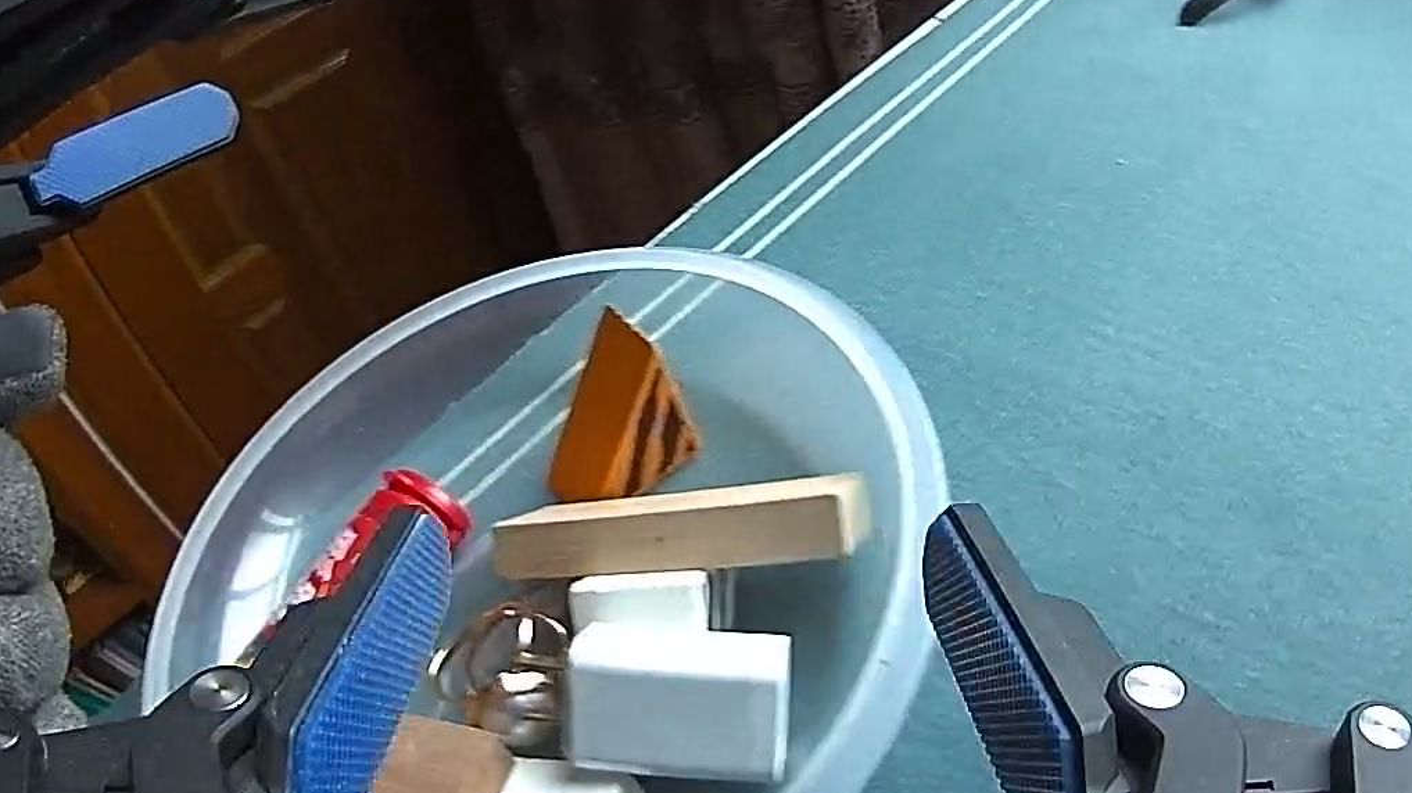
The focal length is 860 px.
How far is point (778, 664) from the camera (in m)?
0.15
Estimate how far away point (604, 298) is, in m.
0.28
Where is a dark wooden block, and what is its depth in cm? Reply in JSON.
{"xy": [438, 788], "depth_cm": 14.9}
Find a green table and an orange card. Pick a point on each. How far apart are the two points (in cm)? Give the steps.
Green table: pixel (1243, 289), depth ≈ 22.2 cm
Orange card: pixel (626, 413), depth ≈ 22.5 cm
Offset across the image ≈ 18.9 cm
Depth offset = 22.5 - 22.2 = 0.3 cm
Straight-line distance = √(offset across the image² + depth offset²) = √(18.9² + 0.3²) = 18.9 cm
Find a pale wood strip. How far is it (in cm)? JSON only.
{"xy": [688, 527], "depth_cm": 18.3}
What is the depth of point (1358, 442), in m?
0.17
